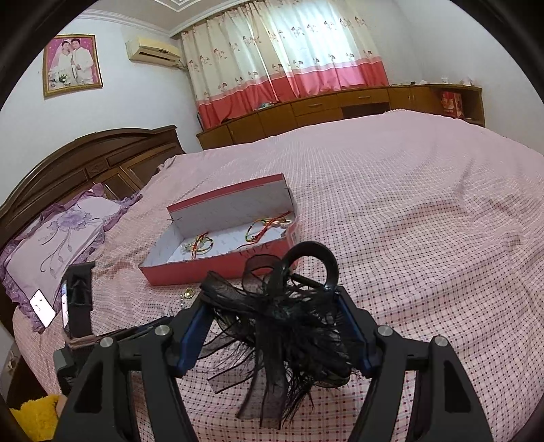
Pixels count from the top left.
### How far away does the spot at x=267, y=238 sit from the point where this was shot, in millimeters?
369 mm.

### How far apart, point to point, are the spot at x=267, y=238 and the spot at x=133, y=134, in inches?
62.7 in.

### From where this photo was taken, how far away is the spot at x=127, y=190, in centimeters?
100.6 cm.

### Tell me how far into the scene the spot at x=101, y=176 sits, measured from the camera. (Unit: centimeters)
91.0 cm.

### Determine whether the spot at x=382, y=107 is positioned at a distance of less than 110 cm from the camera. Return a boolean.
False

